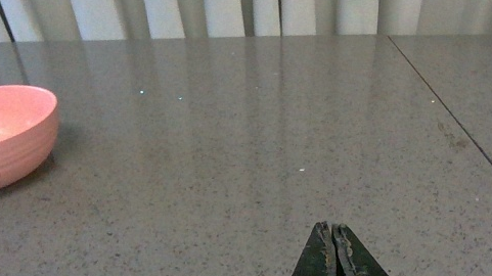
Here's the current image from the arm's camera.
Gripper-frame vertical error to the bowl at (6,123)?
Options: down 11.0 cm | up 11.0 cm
down 11.0 cm
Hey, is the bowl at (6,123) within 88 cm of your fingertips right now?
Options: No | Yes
Yes
